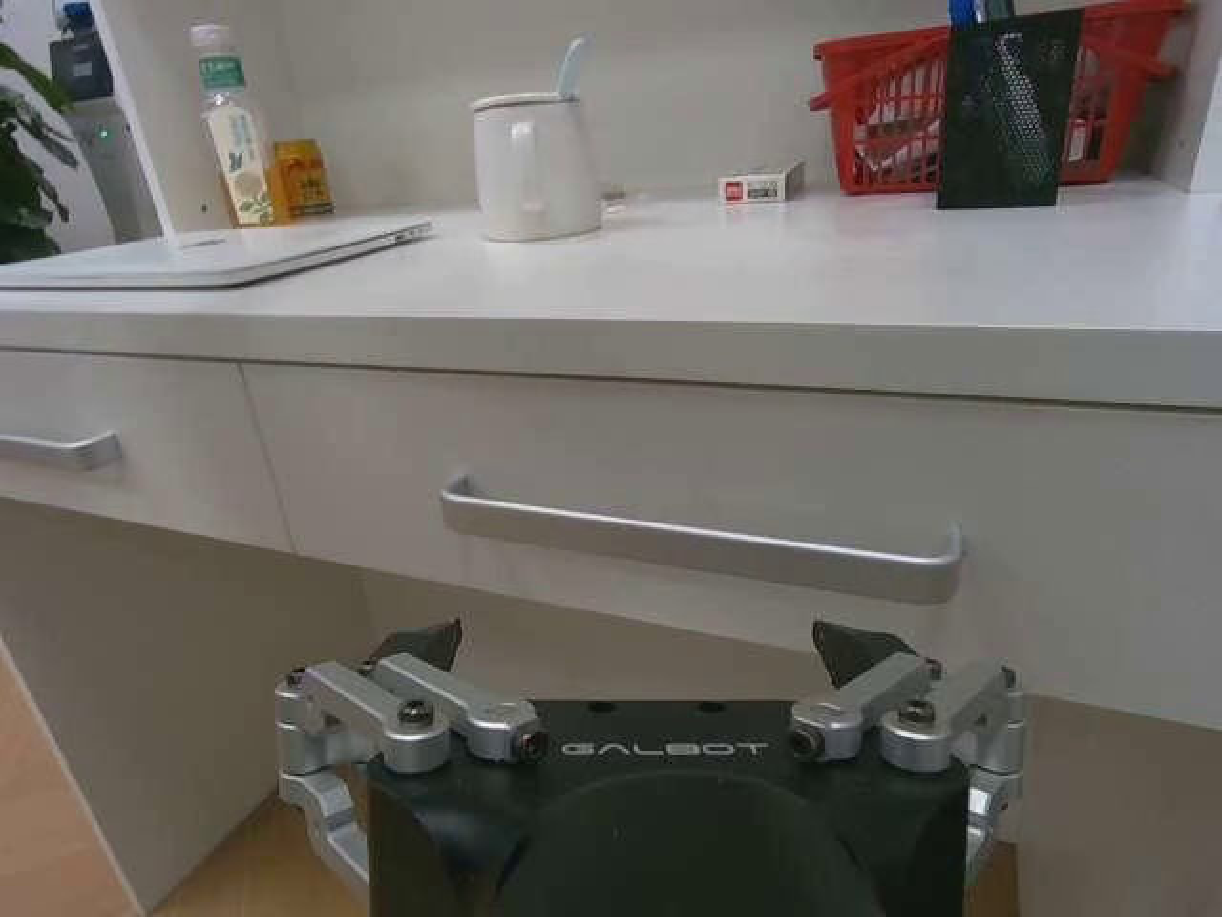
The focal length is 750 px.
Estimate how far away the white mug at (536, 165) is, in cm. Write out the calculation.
Physical size ≈ 8.1 cm
Opposite edges: (478, 171), (592, 160)
Size in pixels = √((592 - 478)² + (171 - 160)²) = 115 px
Depth = focal length · physical size / size in pixels = 750 · 8.1 / 115 = 52.8 cm
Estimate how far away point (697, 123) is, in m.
0.78
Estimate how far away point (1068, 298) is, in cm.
26.2
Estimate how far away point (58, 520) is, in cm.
75.5
